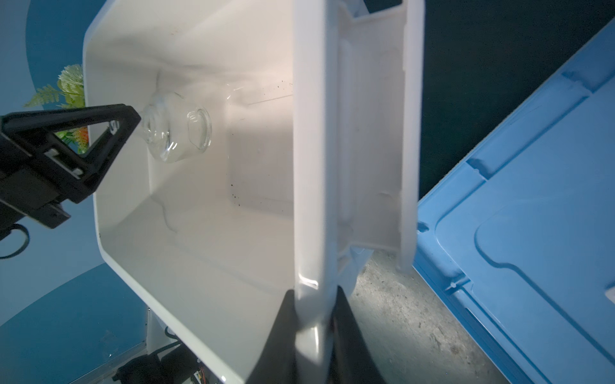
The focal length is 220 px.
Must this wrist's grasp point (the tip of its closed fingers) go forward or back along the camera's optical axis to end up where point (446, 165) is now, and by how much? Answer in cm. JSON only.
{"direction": "forward", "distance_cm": 9.8}

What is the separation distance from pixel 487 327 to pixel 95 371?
0.971 m

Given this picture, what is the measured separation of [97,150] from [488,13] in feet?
1.129

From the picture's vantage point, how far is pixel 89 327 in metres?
0.585

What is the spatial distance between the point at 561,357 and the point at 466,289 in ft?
0.209

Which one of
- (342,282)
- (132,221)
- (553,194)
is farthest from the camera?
(132,221)

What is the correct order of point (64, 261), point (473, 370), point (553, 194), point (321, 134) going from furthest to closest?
point (64, 261) > point (473, 370) > point (553, 194) > point (321, 134)

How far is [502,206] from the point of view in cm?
16.8

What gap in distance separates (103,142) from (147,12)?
0.121 metres

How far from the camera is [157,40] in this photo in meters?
0.244

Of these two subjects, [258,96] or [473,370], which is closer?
[473,370]

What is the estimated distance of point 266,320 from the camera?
0.406 ft

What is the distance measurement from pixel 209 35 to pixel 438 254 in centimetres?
30.4

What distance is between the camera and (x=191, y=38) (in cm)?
23.6

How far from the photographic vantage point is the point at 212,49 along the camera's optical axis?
0.250 m

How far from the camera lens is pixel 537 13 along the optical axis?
0.154 meters

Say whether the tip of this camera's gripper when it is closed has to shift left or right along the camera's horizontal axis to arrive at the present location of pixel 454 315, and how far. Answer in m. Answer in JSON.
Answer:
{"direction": "right", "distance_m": 0.123}

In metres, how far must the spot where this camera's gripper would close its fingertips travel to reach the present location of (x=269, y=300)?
0.056

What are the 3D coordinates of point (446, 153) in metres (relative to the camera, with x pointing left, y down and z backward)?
(-0.122, -0.018, -0.192)

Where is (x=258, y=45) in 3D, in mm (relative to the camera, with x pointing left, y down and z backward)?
(54, -127, -225)

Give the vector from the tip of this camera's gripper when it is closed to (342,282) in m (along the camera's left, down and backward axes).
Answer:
(-0.015, -0.007, 0.001)

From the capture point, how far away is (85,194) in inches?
6.87

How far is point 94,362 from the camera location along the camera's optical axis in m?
0.614

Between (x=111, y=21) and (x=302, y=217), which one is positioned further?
(x=111, y=21)

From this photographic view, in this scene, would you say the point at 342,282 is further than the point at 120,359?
No

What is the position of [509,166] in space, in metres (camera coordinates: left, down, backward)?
(-0.152, -0.006, -0.164)

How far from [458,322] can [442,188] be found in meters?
0.117
